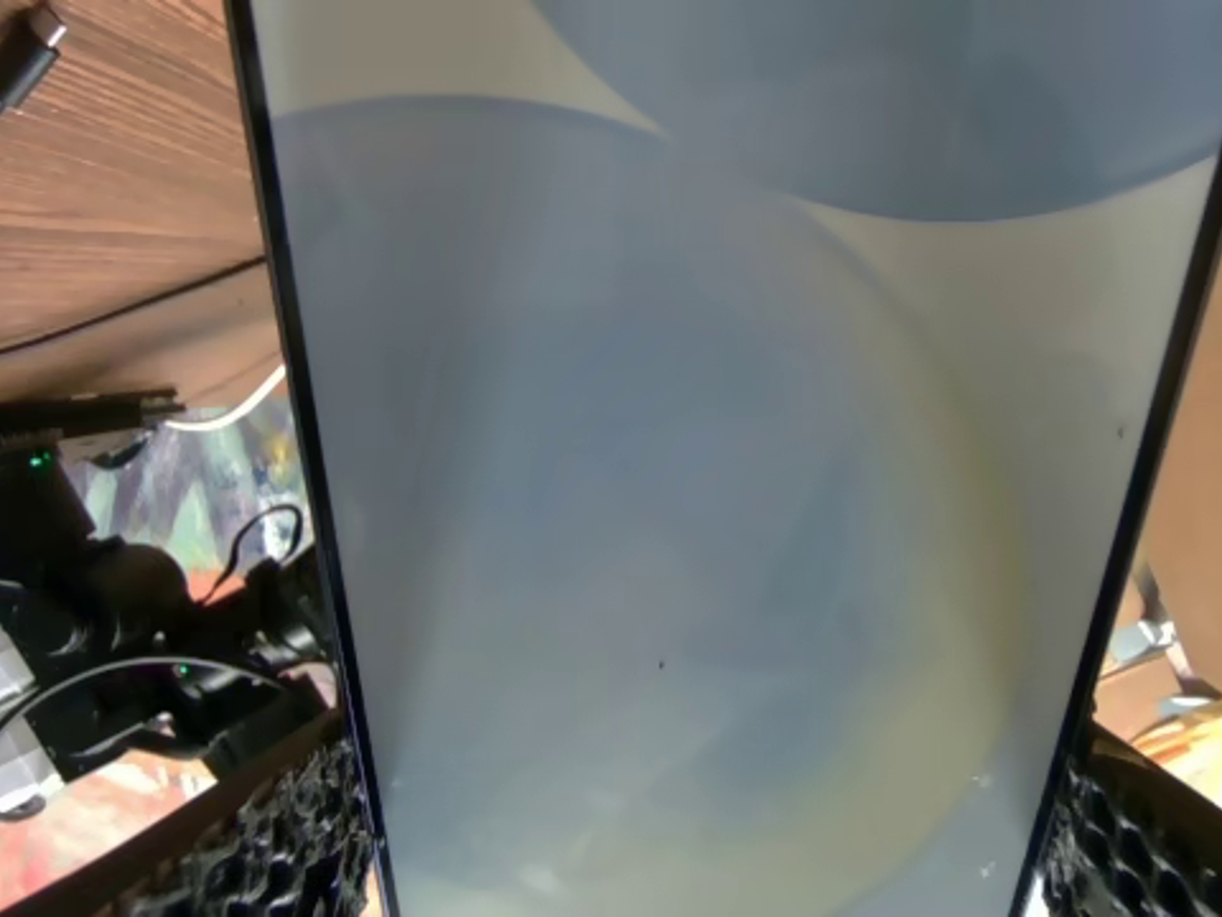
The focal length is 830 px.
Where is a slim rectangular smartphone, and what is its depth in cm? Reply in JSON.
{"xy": [739, 263], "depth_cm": 6.9}
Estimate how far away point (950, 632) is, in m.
0.081
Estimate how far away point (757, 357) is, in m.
0.072
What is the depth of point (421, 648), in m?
0.083
